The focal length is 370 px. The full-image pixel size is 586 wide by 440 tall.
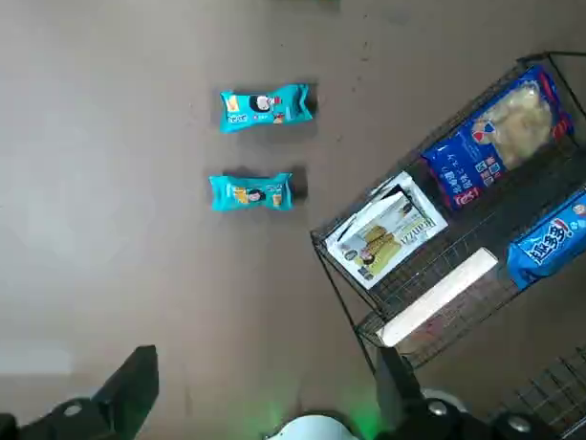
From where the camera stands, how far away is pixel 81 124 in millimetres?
542

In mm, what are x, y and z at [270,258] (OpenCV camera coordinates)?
(-37, 63, 605)

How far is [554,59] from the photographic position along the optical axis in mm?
529

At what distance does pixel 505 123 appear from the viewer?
50.6cm

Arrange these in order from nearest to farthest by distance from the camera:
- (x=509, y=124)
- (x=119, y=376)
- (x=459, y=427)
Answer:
(x=459, y=427) → (x=119, y=376) → (x=509, y=124)

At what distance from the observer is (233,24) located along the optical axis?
509 mm

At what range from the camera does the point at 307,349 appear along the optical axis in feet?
2.14

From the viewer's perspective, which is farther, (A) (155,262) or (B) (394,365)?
(A) (155,262)

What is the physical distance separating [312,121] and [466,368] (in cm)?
51.9

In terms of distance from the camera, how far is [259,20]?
0.51 metres

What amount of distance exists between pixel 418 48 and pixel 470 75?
0.284 ft

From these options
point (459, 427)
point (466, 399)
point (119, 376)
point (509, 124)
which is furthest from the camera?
point (466, 399)

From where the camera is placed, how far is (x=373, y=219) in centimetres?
51.8

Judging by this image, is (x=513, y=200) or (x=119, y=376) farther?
(x=513, y=200)

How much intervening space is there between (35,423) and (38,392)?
0.74 m

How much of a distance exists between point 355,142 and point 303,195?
0.368 ft

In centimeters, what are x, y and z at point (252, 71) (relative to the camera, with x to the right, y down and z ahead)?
(-5.7, -21.3, 52.7)

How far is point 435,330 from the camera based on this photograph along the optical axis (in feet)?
1.45

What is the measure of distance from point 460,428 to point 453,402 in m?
0.71

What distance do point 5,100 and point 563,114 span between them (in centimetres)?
79.1

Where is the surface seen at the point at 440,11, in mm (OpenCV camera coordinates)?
(203, -289, 508)

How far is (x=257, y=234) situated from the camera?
1.948 feet

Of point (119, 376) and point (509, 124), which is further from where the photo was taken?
point (509, 124)
